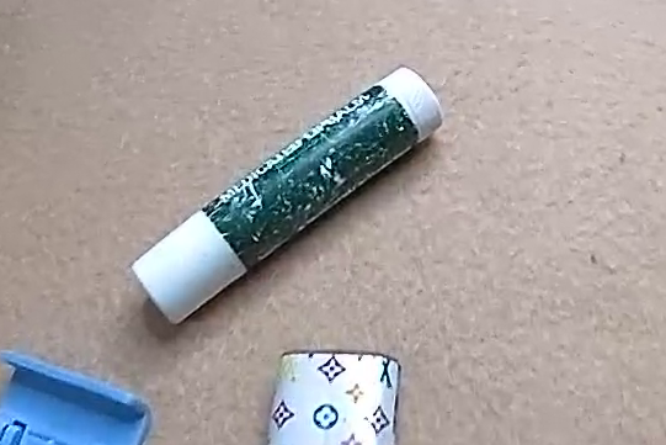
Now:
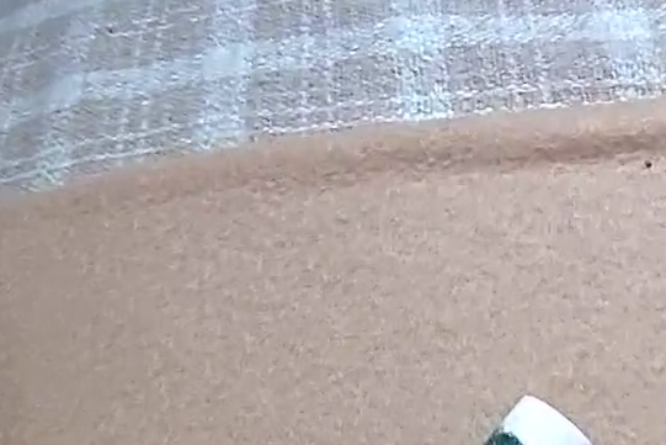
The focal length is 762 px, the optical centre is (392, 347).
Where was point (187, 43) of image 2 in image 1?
out of view
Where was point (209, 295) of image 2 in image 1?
[187, 14]
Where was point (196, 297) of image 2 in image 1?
[176, 15]
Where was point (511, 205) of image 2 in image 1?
out of view
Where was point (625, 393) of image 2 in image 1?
[483, 99]
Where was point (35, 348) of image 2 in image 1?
[43, 45]
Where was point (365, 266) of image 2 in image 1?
[306, 4]
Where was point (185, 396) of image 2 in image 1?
[148, 74]
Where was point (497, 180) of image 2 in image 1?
out of view
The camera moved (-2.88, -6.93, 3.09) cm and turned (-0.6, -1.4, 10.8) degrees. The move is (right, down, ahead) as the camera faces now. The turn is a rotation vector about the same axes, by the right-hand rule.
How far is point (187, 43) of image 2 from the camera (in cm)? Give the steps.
Match in image 1: out of view, so can't triangulate
Depth ≈ 18.5 cm
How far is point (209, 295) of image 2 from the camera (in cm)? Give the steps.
Match in image 1: (187, 14)
Lens distortion: too large to triangulate
Depth ≈ 15.6 cm
